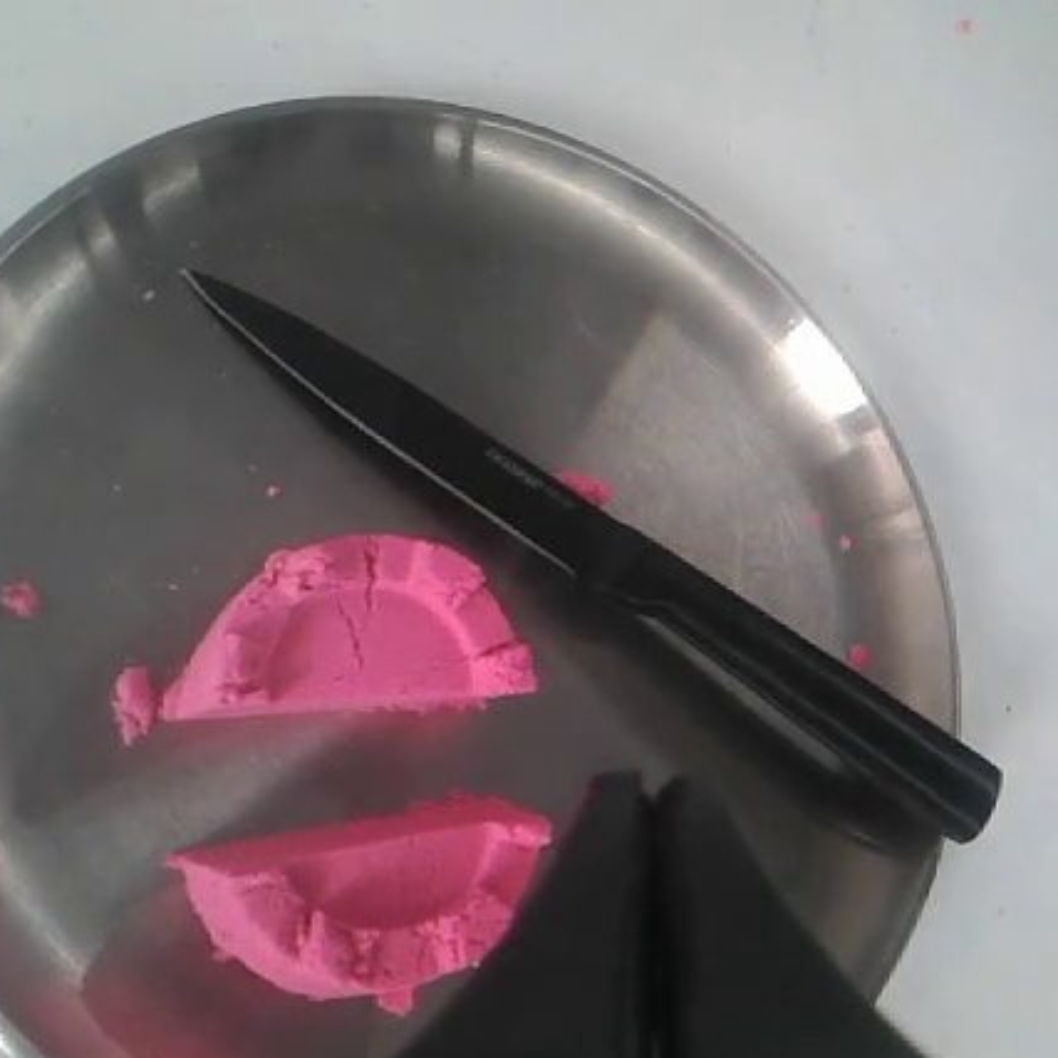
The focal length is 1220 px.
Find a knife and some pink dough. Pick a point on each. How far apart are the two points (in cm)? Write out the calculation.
Knife: at (903, 756), depth ~ 30.3 cm
Pink dough: at (380, 905), depth ~ 23.5 cm
Gap across the image ~ 11.6 cm
Depth gap = 30.3 - 23.5 = 6.8 cm
Straight-line distance = sqrt(gap across the image**2 + depth gap**2) = sqrt(11.6**2 + 6.8**2) = 13.4 cm
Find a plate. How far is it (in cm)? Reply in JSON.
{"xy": [78, 444], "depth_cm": 26.3}
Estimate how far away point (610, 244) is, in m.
0.337
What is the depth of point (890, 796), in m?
0.312
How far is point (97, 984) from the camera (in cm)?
23.3
